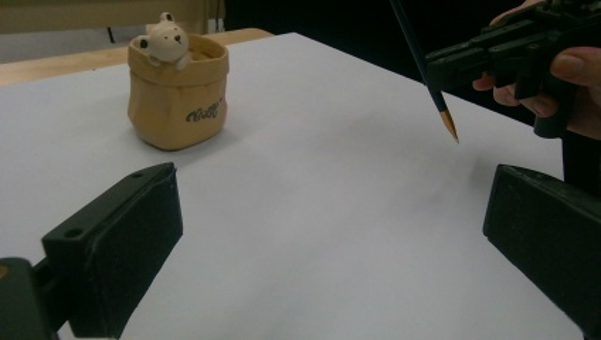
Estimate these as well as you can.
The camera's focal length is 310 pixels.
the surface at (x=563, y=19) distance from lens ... 21.7 cm
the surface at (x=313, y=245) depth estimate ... 21.6 cm
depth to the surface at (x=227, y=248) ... 20.1 cm
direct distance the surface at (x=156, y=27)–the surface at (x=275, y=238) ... 16.5 cm
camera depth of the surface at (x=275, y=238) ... 21.4 cm
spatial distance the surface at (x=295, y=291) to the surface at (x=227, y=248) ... 5.2 cm
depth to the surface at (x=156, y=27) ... 20.7 cm
